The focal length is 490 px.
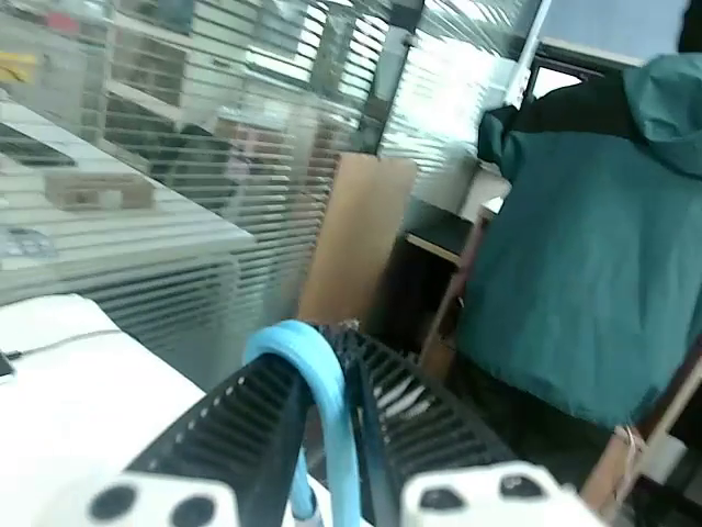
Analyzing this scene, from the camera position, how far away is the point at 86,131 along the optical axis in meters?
0.700

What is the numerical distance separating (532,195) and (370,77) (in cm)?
49.8

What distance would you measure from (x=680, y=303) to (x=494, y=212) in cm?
41.5

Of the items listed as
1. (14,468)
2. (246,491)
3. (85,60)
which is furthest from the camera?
(85,60)

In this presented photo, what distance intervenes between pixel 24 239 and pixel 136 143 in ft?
0.696

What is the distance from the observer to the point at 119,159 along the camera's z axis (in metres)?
0.760

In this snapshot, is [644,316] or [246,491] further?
[644,316]

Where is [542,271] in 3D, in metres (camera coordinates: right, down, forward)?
(0.354, 0.015, 0.965)

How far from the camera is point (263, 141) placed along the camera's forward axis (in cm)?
100.6

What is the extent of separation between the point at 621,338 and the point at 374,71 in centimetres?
80.9

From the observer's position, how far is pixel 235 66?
0.868 metres

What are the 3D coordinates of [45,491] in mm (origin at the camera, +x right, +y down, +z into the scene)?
(-279, 201, 437)

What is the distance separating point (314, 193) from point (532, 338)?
1.966 feet

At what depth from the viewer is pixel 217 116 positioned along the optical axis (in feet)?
2.871

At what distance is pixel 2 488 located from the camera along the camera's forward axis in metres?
0.424

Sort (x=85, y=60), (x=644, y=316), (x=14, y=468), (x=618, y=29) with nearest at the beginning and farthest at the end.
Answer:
(x=14, y=468) → (x=85, y=60) → (x=644, y=316) → (x=618, y=29)

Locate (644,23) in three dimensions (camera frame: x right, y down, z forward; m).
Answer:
(1.082, -0.916, 1.886)

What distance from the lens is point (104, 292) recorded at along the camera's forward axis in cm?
84.6

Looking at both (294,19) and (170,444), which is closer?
(170,444)

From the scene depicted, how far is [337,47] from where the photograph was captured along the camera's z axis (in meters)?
1.065

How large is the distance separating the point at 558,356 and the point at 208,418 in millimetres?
976

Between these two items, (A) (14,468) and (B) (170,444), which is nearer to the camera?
(B) (170,444)

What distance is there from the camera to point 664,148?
0.838 metres
